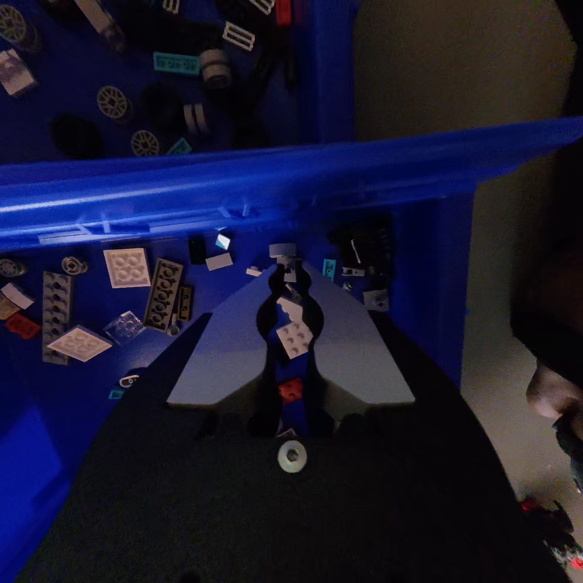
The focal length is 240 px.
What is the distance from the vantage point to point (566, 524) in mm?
200

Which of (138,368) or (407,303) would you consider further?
(138,368)

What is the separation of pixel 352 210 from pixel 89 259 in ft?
0.532

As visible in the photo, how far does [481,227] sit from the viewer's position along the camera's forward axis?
0.164 m

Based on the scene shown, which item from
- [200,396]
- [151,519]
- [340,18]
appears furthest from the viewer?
[340,18]

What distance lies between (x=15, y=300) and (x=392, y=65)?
0.266 meters

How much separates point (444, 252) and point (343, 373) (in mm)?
84

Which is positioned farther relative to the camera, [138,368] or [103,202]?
[138,368]

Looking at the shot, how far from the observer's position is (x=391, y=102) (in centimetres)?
14.6

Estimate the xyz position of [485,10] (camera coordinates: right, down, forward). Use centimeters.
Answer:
(10.8, -15.7, 13.7)

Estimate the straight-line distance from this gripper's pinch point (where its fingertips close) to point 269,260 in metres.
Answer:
0.017

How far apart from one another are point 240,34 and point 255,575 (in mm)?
204

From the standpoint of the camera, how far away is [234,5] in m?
0.125

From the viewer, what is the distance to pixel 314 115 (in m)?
0.110

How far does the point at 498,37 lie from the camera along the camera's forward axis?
14.0 cm

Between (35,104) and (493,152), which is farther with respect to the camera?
(35,104)

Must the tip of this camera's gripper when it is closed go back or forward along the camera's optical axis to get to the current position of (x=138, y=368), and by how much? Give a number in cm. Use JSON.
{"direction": "forward", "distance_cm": 2.1}

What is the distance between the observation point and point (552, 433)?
206 mm

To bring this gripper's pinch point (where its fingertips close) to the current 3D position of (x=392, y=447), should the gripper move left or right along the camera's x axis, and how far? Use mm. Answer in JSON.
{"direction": "right", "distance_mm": 21}

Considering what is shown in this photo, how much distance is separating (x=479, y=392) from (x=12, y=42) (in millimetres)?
359

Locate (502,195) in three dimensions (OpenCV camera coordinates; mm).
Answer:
(138, -63, 160)

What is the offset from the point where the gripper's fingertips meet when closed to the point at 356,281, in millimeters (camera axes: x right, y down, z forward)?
(44, 9, 14)

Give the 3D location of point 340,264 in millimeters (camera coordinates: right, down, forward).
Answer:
(33, -18, 163)

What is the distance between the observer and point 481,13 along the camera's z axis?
0.449 feet

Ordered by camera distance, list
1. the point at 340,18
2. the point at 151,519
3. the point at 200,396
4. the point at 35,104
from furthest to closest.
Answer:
the point at 35,104
the point at 340,18
the point at 200,396
the point at 151,519

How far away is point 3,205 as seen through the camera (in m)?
0.055

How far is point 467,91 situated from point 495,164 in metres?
0.116
